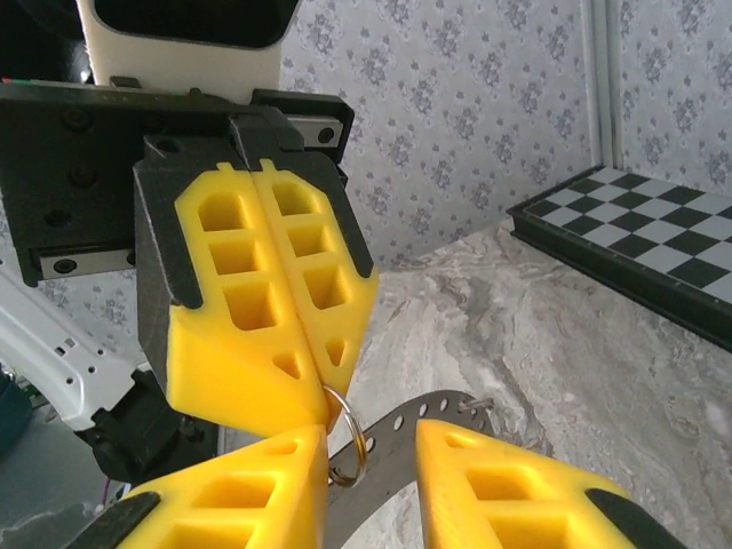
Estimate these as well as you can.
### From this vantage point, how far off is point (x=676, y=339)? Answer in a sentence.
The distance from the camera to point (x=676, y=339) is 446 millimeters.

### Need to know how much deeper point (x=525, y=49) is than point (x=23, y=52). Answer in a sentence.
Point (x=525, y=49) is more remote from the camera than point (x=23, y=52) by 514 millimeters.

### Taking point (x=204, y=144) as the closer one, how much farther is point (x=682, y=17)? Answer in a sentence.
Depth-wise, point (x=682, y=17) exceeds point (x=204, y=144) by 458 millimeters.

### How far from point (x=206, y=82) is point (x=23, y=52)? Answer in a sentence.
The straight-line distance between point (x=23, y=52) and point (x=206, y=82) is 103 millimeters.

